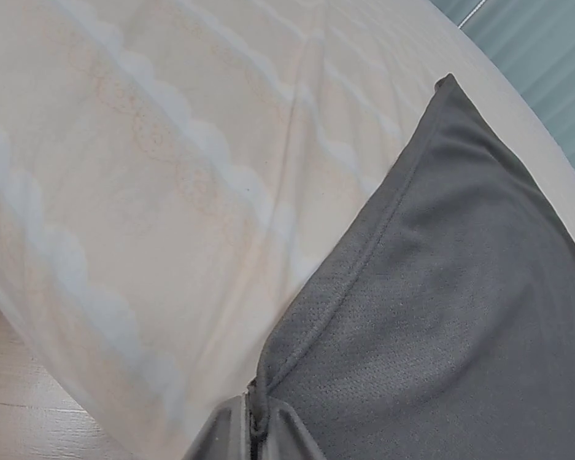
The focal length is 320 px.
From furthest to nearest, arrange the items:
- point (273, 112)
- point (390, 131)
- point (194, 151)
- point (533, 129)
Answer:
point (533, 129) > point (390, 131) > point (273, 112) > point (194, 151)

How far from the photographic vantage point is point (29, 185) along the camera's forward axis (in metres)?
0.096

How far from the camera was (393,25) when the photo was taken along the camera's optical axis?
43.1cm

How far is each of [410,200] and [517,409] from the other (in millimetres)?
151

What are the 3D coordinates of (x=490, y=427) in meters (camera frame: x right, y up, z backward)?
(0.117, -0.108, -0.145)

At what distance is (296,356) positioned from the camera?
0.108 m

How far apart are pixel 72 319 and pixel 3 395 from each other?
442 millimetres

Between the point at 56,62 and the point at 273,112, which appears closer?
the point at 56,62

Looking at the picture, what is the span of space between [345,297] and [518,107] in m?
0.975

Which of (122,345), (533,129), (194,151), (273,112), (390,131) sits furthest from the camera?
(533,129)

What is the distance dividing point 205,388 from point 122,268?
0.166 ft

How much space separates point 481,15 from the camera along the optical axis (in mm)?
1151

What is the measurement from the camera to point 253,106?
0.163 m

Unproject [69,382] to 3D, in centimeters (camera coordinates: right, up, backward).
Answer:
(-9.3, -6.6, -10.9)

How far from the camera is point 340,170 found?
175mm

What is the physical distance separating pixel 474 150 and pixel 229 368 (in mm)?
282

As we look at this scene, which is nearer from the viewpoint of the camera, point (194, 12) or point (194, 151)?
point (194, 151)

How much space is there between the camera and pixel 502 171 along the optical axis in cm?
29.2

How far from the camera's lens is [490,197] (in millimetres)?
249

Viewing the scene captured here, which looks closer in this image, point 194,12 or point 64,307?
point 64,307

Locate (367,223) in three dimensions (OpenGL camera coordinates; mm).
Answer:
(40, 3, -160)

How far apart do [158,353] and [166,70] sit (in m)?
0.133

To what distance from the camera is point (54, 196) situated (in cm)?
9.8
